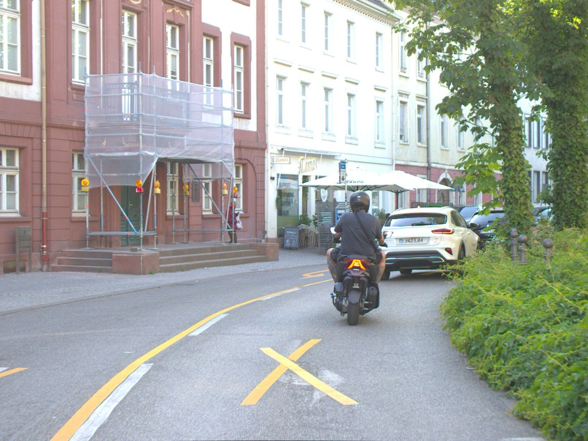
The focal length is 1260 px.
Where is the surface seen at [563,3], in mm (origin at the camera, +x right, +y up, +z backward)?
(5333, 4257, -24989)

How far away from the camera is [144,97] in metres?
31.8

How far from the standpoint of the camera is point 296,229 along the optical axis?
45886mm

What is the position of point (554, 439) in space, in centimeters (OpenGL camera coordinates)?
(158, -132, -767)

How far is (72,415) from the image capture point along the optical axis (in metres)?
9.11

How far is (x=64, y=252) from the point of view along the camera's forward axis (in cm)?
3112

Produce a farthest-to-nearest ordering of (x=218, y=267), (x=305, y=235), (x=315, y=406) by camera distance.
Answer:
(x=305, y=235) > (x=218, y=267) > (x=315, y=406)

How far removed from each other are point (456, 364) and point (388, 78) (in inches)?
1781

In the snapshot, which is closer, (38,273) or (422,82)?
(38,273)

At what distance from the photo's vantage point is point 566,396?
25.3 feet

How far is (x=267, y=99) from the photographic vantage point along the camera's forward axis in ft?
143

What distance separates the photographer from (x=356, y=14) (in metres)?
52.3

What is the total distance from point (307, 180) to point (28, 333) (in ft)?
103

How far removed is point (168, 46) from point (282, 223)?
10.5 m

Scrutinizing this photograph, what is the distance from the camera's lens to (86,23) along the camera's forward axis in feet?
107

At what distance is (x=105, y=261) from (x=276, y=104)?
14.7 metres

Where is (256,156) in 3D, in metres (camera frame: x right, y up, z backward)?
(-1.26, 2.14, -42.53)

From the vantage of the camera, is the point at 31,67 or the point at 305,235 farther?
the point at 305,235

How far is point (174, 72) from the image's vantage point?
36726 mm

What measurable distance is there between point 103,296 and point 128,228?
10.5 meters

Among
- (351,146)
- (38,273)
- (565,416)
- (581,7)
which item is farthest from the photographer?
(351,146)

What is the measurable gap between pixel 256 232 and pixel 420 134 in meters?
19.7
